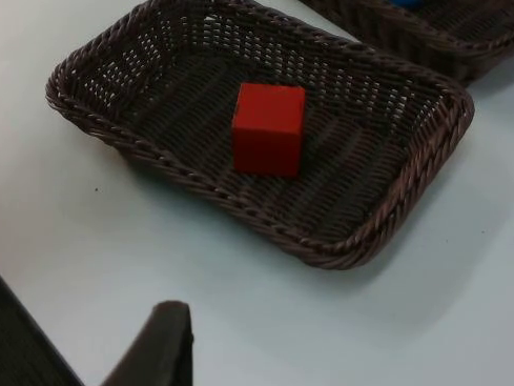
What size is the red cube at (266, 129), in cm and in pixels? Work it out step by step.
True size ≈ 6.7 cm
Edge pixels: (264, 173), (270, 85)
Apparent size = √((270 − 264)² + (173 − 85)²) = 88 px
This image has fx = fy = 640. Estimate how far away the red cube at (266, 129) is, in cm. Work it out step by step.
Distance from the camera = focal length × true size / apparent size = 640 × 6.7 / 88 = 48.7 cm
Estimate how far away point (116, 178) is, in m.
0.52
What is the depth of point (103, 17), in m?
0.66
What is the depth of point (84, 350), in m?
0.42
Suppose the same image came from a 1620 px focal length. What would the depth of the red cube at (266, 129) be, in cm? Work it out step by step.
Distance from the camera = focal length × true size / apparent size = 1620 × 6.7 / 88 = 123.3 cm
